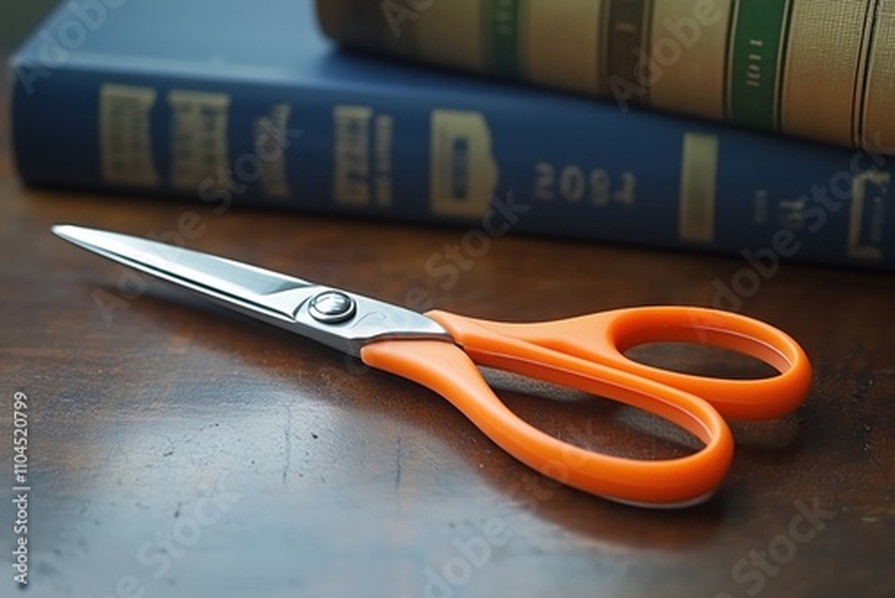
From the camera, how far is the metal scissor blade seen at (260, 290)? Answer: 57.6cm
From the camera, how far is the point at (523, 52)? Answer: 62.6cm
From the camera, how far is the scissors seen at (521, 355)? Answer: 54.8cm
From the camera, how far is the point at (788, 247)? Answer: 61.8cm
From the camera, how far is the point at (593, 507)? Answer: 52.1cm
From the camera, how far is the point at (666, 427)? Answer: 54.4cm
